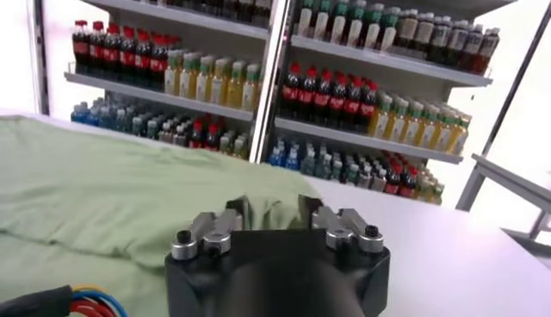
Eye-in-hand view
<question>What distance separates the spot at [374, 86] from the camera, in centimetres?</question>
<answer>Roughly 124.9 cm.</answer>
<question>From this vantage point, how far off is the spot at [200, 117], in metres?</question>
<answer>Roughly 1.501 m from the viewpoint.</answer>
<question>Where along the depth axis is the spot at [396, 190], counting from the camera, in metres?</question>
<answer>Its depth is about 1.321 m.</answer>
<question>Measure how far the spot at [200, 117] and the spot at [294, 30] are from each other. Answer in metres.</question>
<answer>I get 0.662 m.</answer>
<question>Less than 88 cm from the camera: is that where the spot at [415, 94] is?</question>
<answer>No</answer>
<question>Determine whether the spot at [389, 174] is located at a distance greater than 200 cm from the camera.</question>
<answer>No</answer>
